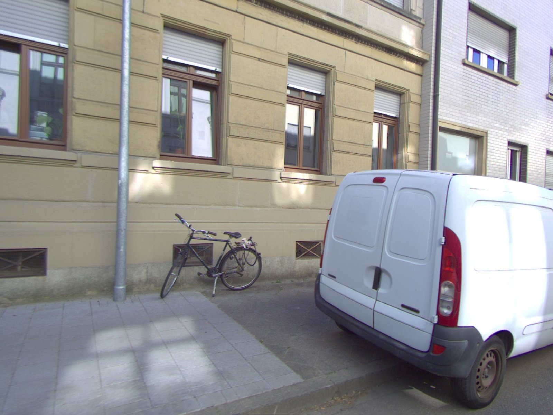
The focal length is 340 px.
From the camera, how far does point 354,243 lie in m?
3.11

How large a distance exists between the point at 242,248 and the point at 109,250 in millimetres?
1881

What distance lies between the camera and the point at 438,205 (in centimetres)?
251

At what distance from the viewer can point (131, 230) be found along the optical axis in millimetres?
4880

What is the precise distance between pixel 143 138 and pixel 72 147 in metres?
0.92

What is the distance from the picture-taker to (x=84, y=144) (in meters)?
4.62

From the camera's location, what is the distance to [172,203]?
5.28 meters

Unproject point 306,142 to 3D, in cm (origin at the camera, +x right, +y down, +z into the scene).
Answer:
(104, -216, 1189)

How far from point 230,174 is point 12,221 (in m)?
3.03

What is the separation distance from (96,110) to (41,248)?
74.2 inches

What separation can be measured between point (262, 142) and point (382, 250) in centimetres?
373

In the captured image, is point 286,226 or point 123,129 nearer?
point 123,129

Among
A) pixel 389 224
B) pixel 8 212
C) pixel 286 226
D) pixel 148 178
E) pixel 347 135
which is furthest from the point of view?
pixel 347 135

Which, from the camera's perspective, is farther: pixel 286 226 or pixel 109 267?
pixel 286 226

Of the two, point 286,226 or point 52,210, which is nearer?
point 52,210

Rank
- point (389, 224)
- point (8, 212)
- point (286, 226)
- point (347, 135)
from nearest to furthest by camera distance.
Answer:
1. point (389, 224)
2. point (8, 212)
3. point (286, 226)
4. point (347, 135)

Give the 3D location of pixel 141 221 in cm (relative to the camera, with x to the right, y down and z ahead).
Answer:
(-198, 19, 499)

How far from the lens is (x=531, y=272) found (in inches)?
112

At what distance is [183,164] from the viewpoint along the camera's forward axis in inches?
207

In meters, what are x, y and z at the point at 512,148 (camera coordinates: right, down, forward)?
(7.23, -1.74, 10.53)

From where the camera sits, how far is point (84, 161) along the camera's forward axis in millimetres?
4602

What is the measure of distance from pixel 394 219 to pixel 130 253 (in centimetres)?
373

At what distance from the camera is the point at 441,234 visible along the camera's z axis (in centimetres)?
246
